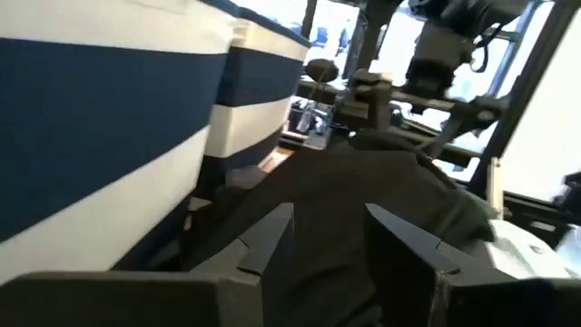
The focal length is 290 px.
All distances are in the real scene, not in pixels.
the spot at [268, 298]–the spot at [236, 263] distance: 1.2cm
the spot at [283, 122] to the spot at [135, 212] dist: 43.0cm
deeper of the spot at [254, 17] and the spot at [283, 122]: the spot at [283, 122]
estimated depth of the spot at [310, 17]: 109.6cm
the spot at [236, 263] vs the spot at [95, 197] nearer camera: the spot at [236, 263]
the spot at [268, 298] vs the spot at [135, 212] nearer: the spot at [268, 298]
distance from the spot at [254, 17] to the spot at [95, 197]: 21.9cm
